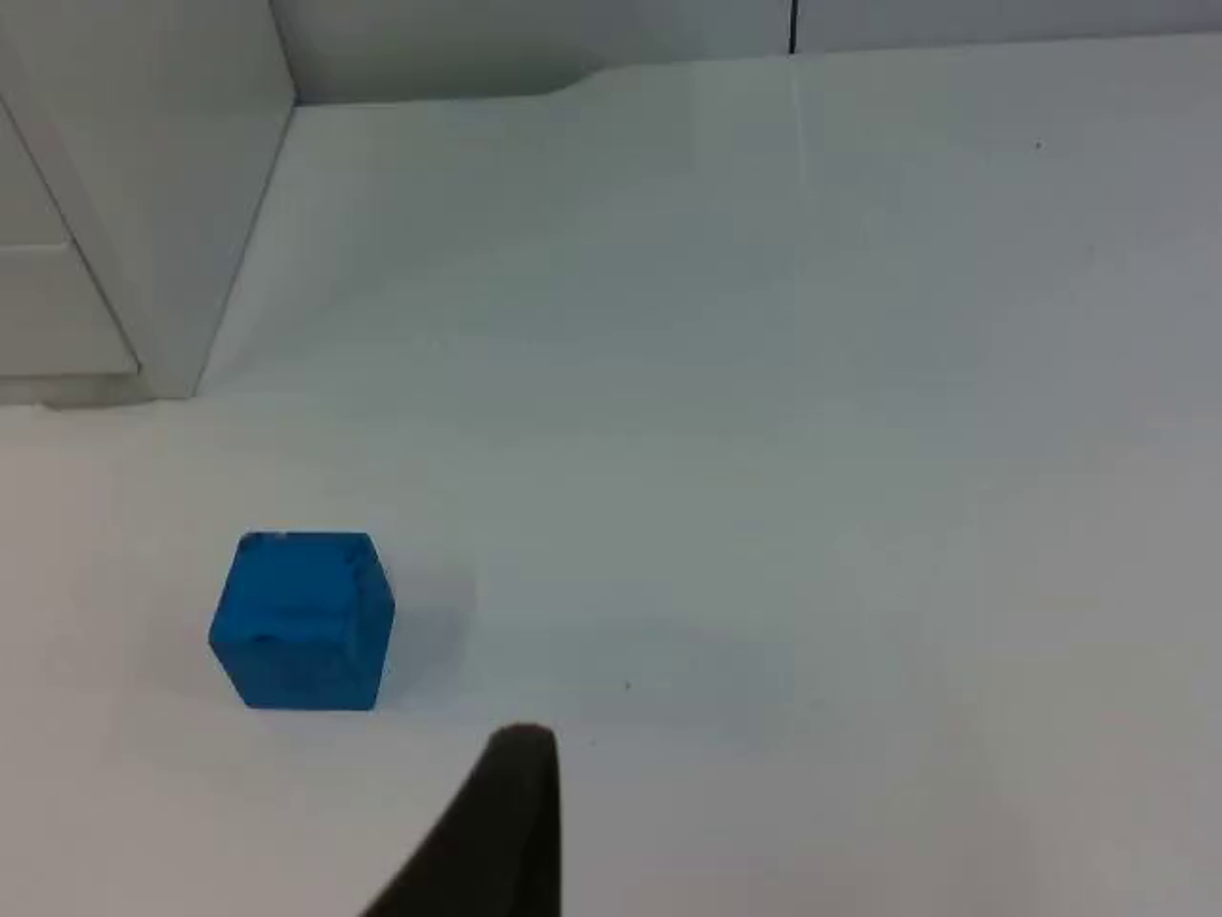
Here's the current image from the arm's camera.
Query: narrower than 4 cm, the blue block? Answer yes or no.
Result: No
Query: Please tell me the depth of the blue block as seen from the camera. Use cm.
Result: Roughly 41.9 cm
